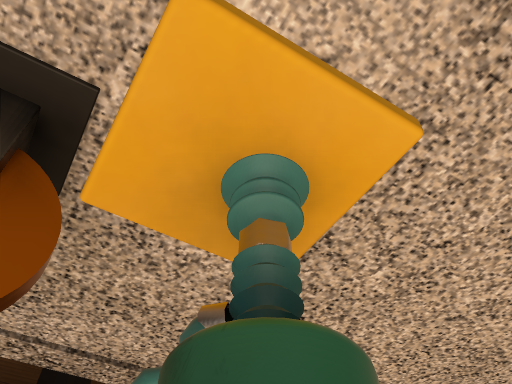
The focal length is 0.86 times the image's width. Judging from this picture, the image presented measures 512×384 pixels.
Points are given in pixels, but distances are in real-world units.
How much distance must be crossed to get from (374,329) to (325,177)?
1.830 feet

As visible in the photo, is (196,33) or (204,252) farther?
(204,252)

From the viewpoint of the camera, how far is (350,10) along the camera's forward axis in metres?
0.343

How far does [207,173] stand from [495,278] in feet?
1.776

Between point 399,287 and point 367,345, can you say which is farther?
point 367,345

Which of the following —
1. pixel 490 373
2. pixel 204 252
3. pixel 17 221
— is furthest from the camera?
pixel 490 373

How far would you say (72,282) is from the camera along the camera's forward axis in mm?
557

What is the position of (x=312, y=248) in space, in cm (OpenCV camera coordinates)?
(6.6, 6.6, 51.6)

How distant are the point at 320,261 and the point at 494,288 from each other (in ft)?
0.759

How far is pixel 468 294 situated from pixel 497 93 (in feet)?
0.956

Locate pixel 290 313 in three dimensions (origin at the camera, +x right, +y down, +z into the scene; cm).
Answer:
(0.7, 2.4, 8.6)

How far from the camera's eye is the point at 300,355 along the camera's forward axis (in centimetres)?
6.6

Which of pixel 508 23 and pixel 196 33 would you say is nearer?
pixel 196 33

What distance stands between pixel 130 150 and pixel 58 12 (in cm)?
28.8

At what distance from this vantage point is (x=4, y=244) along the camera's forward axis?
0.307 meters

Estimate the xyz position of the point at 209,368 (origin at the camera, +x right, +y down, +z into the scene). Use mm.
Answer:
(-7, 26, 66)

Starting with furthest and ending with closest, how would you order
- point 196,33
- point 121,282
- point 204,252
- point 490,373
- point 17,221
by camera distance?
1. point 490,373
2. point 121,282
3. point 204,252
4. point 17,221
5. point 196,33

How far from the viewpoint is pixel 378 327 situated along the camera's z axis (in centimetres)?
61.9

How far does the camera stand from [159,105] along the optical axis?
10.8 cm

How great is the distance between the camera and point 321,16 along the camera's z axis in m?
0.346

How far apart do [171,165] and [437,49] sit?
317 millimetres

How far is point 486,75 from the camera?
14.87 inches

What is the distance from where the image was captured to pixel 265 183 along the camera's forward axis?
4.46 inches
